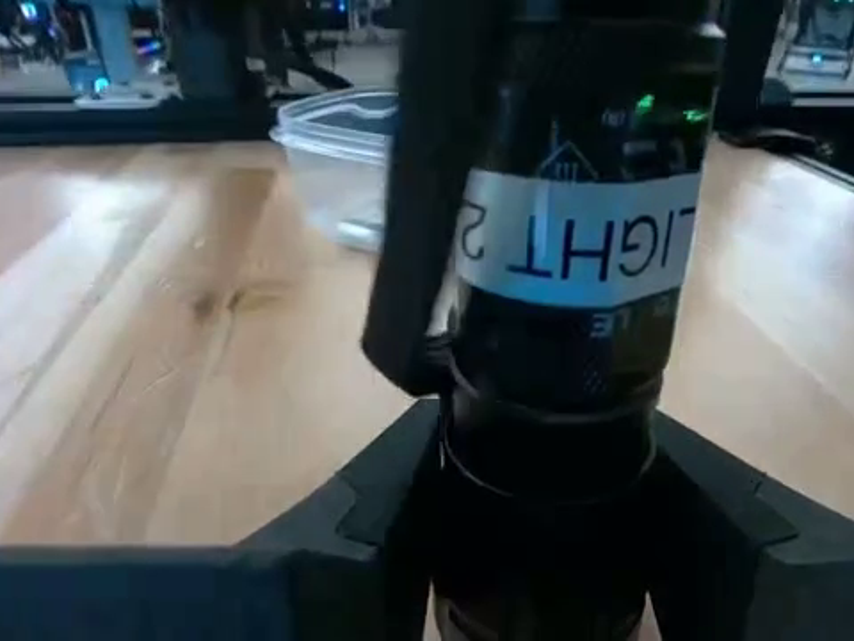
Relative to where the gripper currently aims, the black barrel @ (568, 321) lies 0 centimeters to the right and 3 centimeters up.
